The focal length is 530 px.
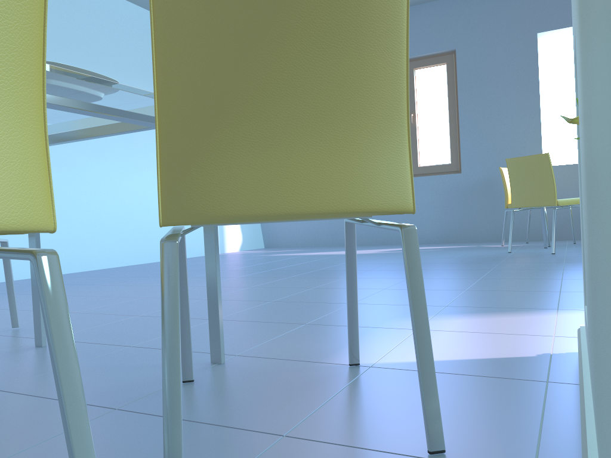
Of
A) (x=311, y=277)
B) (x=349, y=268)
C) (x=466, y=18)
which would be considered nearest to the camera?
(x=349, y=268)

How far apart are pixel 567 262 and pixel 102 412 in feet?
9.37

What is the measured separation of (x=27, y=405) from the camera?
102 centimetres

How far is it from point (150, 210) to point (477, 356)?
414 centimetres

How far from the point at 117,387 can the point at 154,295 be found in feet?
4.86

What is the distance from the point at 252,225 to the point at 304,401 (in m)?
5.41

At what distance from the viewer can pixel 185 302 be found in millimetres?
1091

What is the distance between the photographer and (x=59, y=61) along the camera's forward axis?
4231 millimetres

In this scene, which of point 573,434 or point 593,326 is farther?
point 573,434

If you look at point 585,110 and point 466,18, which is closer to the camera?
point 585,110

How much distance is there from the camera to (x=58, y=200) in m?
4.08

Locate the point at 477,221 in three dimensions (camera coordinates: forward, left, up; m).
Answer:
(5.34, -1.73, 0.08)

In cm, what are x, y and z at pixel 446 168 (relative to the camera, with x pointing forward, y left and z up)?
(550, -147, 63)

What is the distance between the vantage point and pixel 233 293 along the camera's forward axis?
2.49 meters

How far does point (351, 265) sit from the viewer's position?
1.14 meters

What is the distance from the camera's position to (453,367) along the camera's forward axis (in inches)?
44.1

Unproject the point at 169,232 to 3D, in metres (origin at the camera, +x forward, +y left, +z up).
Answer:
(0.86, 0.22, -0.01)

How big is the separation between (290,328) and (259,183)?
3.18 ft

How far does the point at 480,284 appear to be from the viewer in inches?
92.8

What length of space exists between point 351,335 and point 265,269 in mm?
2455

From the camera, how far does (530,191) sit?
3.80 metres

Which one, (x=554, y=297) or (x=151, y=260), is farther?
(x=151, y=260)

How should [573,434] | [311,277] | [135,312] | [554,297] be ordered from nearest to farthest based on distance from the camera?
[573,434]
[554,297]
[135,312]
[311,277]
